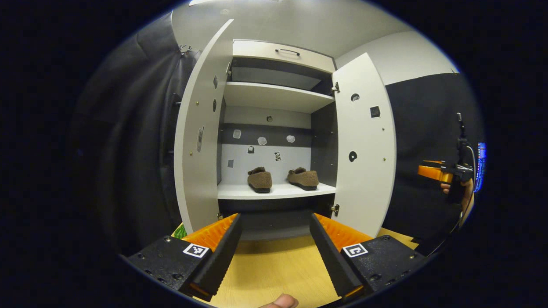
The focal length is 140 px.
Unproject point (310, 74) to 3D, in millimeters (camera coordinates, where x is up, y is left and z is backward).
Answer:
(438, -176, -561)

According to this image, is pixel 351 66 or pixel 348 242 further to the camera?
pixel 351 66

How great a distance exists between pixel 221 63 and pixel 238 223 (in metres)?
0.423

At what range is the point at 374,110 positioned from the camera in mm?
310

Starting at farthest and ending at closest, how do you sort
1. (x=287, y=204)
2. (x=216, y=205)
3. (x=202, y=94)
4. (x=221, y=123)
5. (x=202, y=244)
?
(x=287, y=204)
(x=221, y=123)
(x=216, y=205)
(x=202, y=94)
(x=202, y=244)

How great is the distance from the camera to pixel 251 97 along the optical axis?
56.5 cm

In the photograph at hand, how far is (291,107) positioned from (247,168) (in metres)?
0.416

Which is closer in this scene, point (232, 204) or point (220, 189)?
point (220, 189)

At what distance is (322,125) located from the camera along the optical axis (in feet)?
2.085

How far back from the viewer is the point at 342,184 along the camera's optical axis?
0.465 m

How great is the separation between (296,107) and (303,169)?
0.358 metres

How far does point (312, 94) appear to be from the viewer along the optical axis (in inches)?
20.42

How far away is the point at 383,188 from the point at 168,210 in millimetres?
962

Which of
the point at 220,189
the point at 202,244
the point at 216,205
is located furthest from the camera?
the point at 220,189

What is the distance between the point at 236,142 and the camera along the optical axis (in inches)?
26.39

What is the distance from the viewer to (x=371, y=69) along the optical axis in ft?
0.914

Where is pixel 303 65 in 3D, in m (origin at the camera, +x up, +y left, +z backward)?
(0.448, -0.128, -0.496)

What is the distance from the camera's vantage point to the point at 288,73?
579 millimetres

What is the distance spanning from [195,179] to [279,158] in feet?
1.768

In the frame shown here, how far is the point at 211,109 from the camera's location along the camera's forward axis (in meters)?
0.298

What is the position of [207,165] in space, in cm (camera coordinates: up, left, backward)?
(-3.0, 15.4, -29.5)

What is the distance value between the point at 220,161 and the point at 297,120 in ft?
1.547

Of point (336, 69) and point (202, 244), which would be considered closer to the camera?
point (202, 244)
